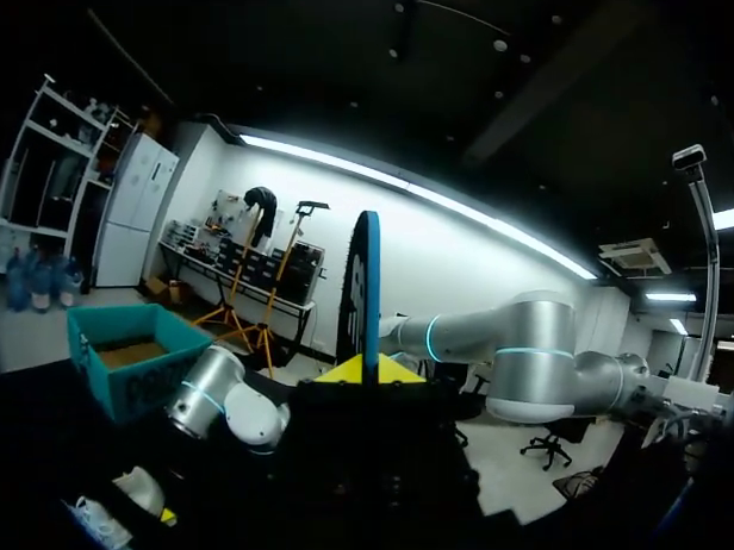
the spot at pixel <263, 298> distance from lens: 3.2 m
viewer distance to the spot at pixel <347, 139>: 2.9 m
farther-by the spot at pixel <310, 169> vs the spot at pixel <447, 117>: 0.9 m
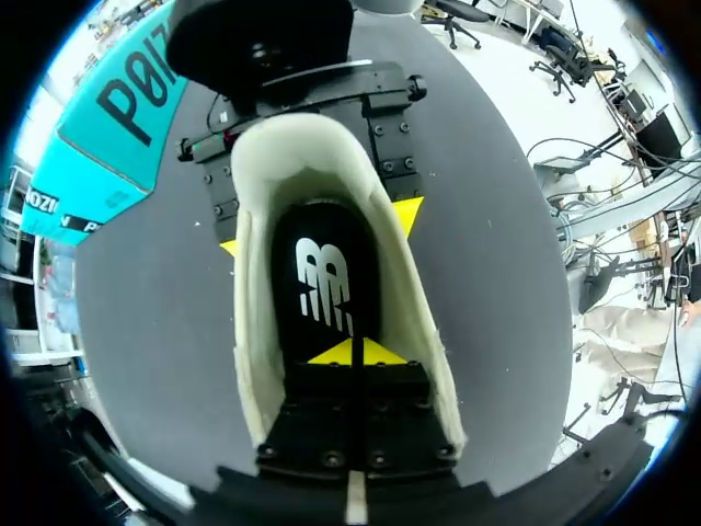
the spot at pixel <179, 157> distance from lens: 0.1 m
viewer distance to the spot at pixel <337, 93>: 0.1 m
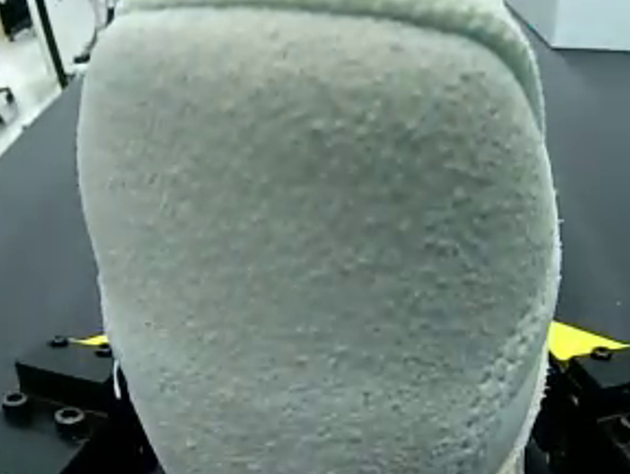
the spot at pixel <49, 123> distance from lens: 0.3 m
